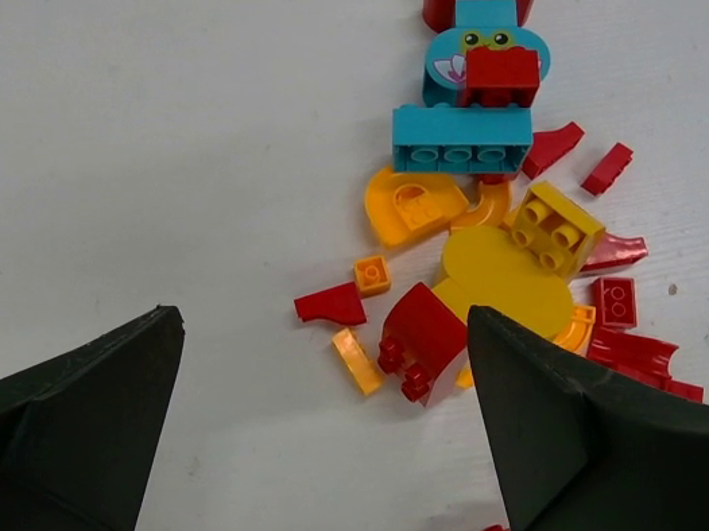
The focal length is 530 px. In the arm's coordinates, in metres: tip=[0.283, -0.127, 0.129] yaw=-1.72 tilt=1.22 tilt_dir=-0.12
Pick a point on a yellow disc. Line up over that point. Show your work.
Yellow disc: pixel (485, 271)
Going straight down, the gripper lands at: (347, 366)
Error right in the image ~ 0.062 m
Error up in the image ~ 0.036 m
Image right, in the arm's axes = (cos(yaw), sin(yaw)) = (cos(-1.72), sin(-1.72)) = (-0.149, -0.989)
Image up, in the arm's axes = (-sin(yaw), cos(yaw)) = (0.989, -0.149)
Move = error right * image right + error up * image up = 0.062 * (-0.149, -0.989) + 0.036 * (0.989, -0.149) = (0.026, -0.067) m
New position = tip + move = (0.283, -0.127) + (0.026, -0.067) = (0.309, -0.194) m
Length of the move = sqrt(0.026**2 + (-0.067)**2) = 0.072 m
Lined up before the move (within 0.02 m)? 0.072 >= 0.02, so no
